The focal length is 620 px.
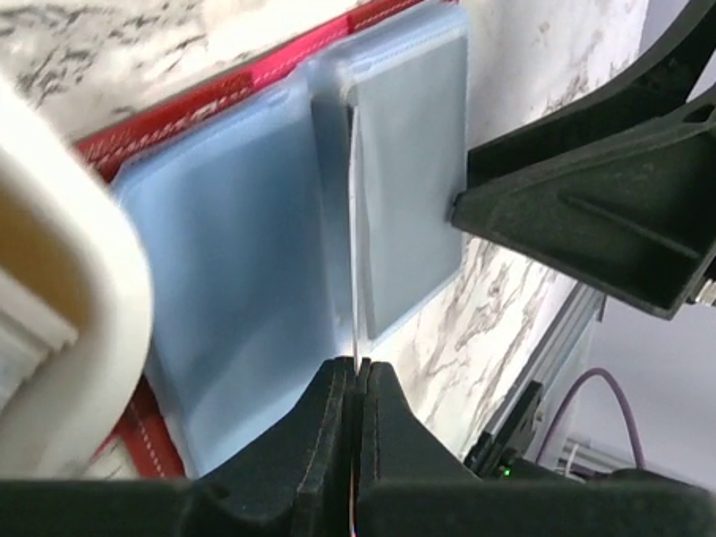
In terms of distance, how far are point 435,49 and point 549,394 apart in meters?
0.477

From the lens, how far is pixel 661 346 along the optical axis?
0.675 metres

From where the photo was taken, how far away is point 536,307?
0.454m

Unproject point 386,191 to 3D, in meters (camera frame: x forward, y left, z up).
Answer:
(0.177, -0.008, 0.022)

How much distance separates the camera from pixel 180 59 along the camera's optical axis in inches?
5.06

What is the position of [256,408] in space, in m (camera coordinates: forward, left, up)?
(0.167, 0.027, -0.038)

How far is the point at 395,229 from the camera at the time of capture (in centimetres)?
18.9

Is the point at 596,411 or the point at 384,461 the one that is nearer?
the point at 384,461

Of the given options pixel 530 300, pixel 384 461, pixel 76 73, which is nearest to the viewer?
pixel 384 461

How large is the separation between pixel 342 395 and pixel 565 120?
0.166 metres

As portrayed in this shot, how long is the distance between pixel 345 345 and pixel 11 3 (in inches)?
4.85

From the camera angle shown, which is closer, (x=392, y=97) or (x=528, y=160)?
(x=392, y=97)

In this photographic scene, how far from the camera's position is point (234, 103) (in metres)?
0.138

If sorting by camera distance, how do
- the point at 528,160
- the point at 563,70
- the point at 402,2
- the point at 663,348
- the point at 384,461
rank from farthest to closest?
the point at 663,348, the point at 563,70, the point at 528,160, the point at 402,2, the point at 384,461

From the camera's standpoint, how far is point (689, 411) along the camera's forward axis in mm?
690

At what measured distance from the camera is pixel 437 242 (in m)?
0.212

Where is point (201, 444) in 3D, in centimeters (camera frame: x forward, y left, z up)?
(15.3, 3.9, -4.4)

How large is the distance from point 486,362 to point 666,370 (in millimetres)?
410

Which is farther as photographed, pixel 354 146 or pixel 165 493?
pixel 354 146

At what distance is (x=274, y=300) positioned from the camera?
0.159m

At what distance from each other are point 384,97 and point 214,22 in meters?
0.047

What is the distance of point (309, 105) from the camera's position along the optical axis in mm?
148

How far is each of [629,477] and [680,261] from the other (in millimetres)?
277
